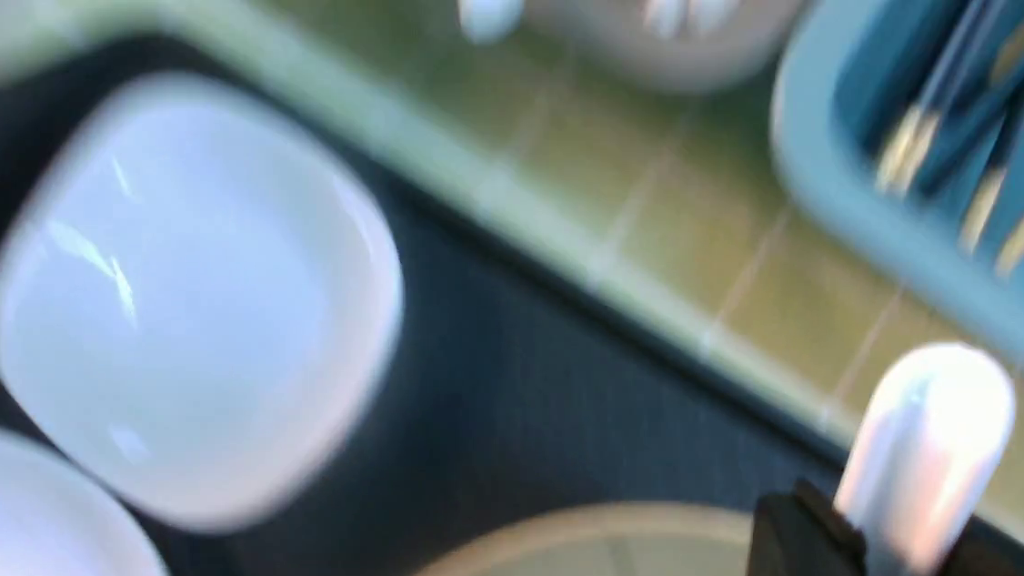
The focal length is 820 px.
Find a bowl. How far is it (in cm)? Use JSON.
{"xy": [193, 297], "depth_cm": 31.3}
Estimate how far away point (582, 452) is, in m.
0.30
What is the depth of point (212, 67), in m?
0.33
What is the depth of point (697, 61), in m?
0.24
